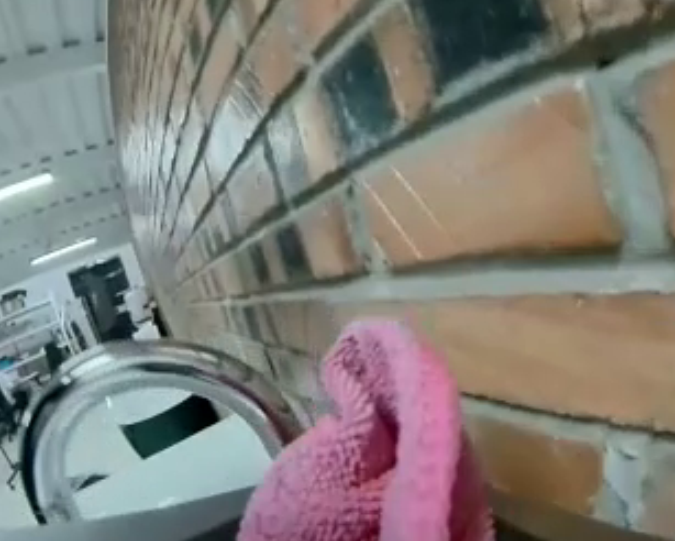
If you measured from the camera, would the point at (95, 260) or the point at (445, 115) be closer?
A. the point at (445, 115) B. the point at (95, 260)
A
At what distance from the camera does the point at (372, 370) appear?
A. 37.1cm B. 17.2cm C. 8.0cm
C
At what distance from the camera does the point at (381, 363) appear?
A. 8.0cm B. 14.8cm C. 4.3cm D. 27.3cm
A
Range to the point at (517, 25)?
A. 1.9cm B. 8.1cm C. 3.9cm D. 0.9cm
B
Could you estimate how far the point at (636, 399) is from the camera?
A. 4.5cm B. 7.4cm
B
What is the distance between the camera and the point at (559, 133)?
A. 8.0cm B. 15.8cm C. 11.3cm D. 5.7cm
A
what's the real distance the point at (372, 370) to the point at (559, 133)
A. 8.4cm B. 4.3cm C. 16.4cm
A
